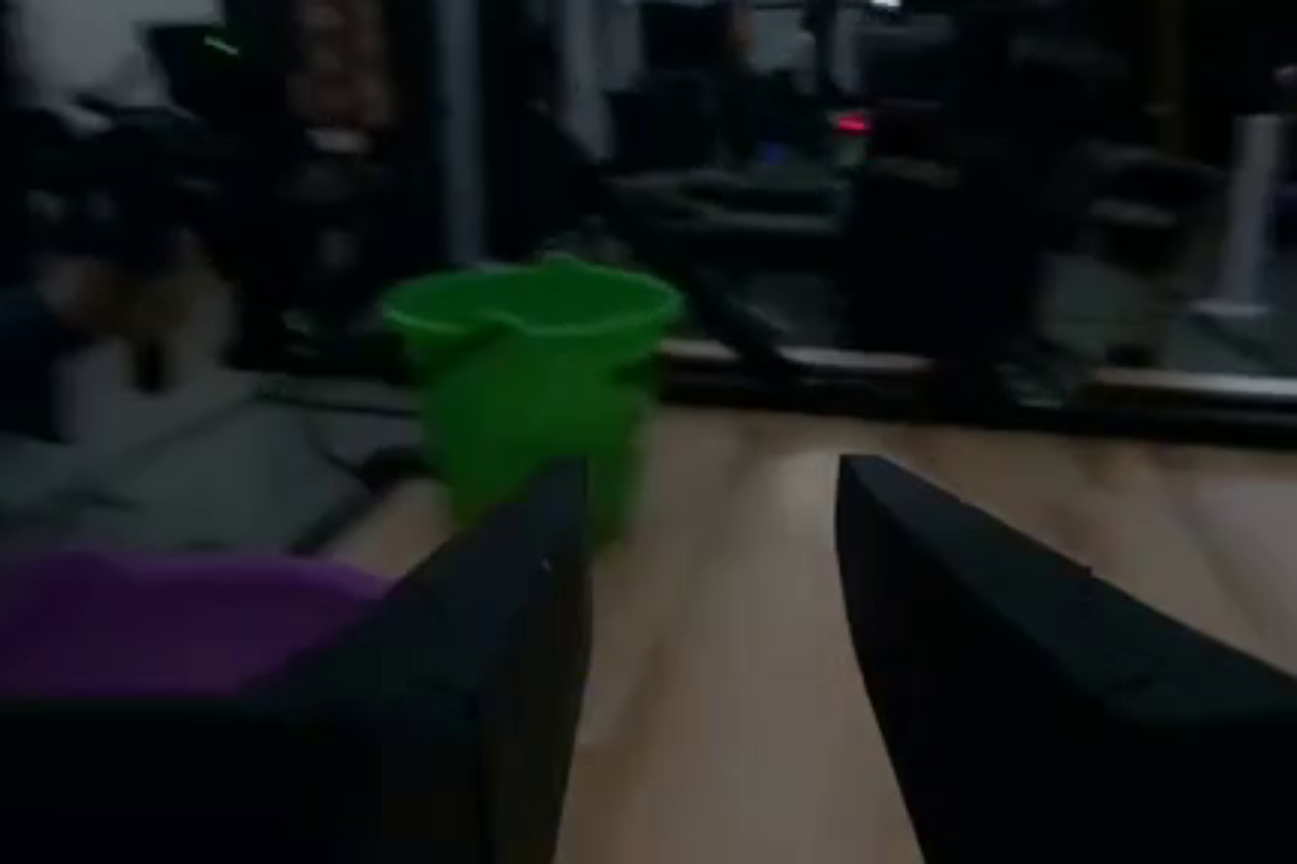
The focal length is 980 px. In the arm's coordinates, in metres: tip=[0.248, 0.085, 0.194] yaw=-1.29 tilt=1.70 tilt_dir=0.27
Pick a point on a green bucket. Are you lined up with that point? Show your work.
Green bucket: at (534, 338)
Where the gripper would land, going straight down: below the image
Offset right in the image ≈ -0.060 m
Offset up in the image ≈ 0.358 m
Image right, in the arm's axes = (cos(yaw), sin(yaw)) = (cos(-1.29), sin(-1.29)) = (0.277, -0.961)
Image up, in the arm's axes = (-sin(yaw), cos(yaw)) = (0.961, 0.277)
Move = offset right * image right + offset up * image up = -0.060 * (0.277, -0.961) + 0.358 * (0.961, 0.277) = (0.327, 0.157) m
New position = tip + move = (0.248, 0.085) + (0.327, 0.157) = (0.575, 0.242) m
Length of the move = sqrt(0.327^2 + 0.157^2) = 0.363 m
Lined up (within 0.02 m)? 0.363 >= 0.02, so no
